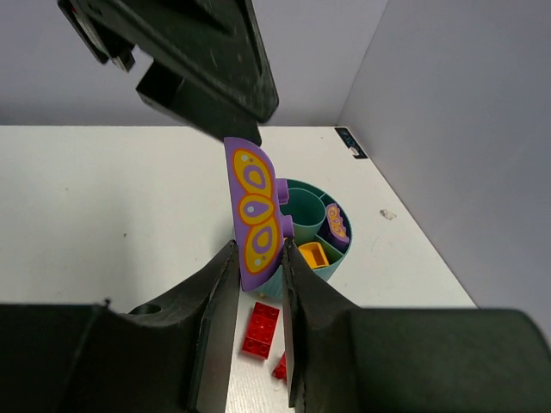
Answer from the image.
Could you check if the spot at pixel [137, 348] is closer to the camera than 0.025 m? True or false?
false
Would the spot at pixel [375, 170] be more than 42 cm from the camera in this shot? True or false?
true
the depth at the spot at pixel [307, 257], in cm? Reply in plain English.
The spot at pixel [307, 257] sits 39.9 cm from the camera.
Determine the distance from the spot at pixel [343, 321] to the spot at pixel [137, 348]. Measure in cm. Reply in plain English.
The straight-line distance between the spot at pixel [343, 321] and the spot at pixel [137, 348] is 2.9 cm.
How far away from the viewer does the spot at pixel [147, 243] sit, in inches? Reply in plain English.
Looking through the camera, the spot at pixel [147, 243] is about 18.1 in away.
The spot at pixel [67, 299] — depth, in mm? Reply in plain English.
The spot at pixel [67, 299] appears at a camera distance of 384 mm.
